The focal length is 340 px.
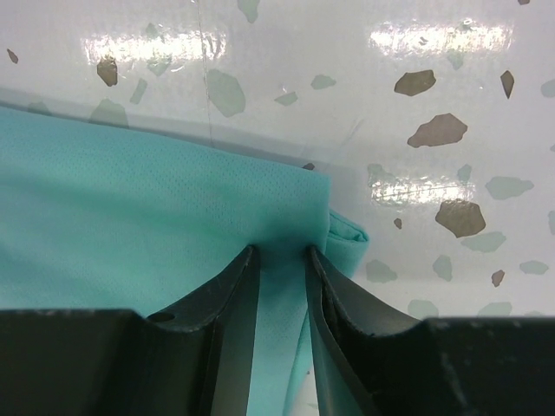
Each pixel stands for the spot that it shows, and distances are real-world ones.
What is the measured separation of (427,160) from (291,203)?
0.055 m

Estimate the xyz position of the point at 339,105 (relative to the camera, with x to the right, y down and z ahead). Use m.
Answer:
(0.021, -0.040, 0.128)

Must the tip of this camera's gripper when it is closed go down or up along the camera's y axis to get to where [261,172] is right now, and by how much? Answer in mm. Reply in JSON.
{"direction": "up", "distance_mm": 34}

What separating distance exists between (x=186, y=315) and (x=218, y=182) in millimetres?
71

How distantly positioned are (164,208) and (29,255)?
0.076 meters

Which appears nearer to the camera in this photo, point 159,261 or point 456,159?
point 456,159

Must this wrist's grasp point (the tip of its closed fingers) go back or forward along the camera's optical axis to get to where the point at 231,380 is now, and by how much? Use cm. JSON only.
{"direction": "back", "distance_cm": 7.1}

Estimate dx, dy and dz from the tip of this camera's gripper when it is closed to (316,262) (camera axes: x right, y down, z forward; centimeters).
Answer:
(1.3, -0.1, -2.8)

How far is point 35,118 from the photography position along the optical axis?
0.136 m

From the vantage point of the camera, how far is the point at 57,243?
0.156 m

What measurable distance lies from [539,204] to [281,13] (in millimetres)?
123

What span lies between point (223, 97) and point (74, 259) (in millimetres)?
104

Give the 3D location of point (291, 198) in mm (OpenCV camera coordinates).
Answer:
(3, -6, 136)

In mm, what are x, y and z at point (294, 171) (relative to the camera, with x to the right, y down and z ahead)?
(4, -16, 133)

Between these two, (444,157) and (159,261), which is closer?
(444,157)

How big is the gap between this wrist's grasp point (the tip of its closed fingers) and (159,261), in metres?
0.056

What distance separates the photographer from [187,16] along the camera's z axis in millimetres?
120

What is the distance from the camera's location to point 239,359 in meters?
0.090

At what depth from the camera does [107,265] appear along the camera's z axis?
159mm

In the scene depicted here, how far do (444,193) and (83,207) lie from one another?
0.152m

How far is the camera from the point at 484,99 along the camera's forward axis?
0.121 metres

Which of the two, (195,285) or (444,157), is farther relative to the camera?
(195,285)

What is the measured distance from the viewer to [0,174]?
141 mm

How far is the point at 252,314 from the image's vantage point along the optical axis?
12.4 centimetres

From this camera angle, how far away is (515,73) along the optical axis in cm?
11.7
